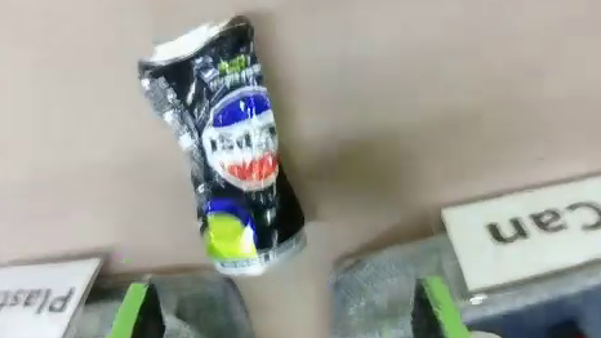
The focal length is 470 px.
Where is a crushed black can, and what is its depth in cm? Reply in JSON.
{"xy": [203, 81], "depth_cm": 22.4}
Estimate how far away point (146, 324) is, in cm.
13.4
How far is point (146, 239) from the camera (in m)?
0.301
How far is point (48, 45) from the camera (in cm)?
27.7
